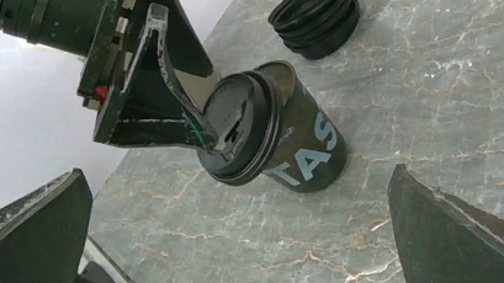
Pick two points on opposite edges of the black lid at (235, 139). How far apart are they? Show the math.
Actual size ≈ 8.2 cm
Edge pixels: (230, 183), (243, 75)
Size in the image = √((243 - 230)² + (183 - 75)²) = 109 px
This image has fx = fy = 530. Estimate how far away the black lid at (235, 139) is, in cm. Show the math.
Distance = focal length · actual size / size in the image = 530 · 8.2 / 109 = 39.9 cm
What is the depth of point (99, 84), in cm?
34.1
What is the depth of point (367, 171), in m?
0.424
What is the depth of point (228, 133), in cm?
38.9
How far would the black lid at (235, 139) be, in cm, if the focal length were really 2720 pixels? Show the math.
Distance = focal length · actual size / size in the image = 2720 · 8.2 / 109 = 204.6 cm
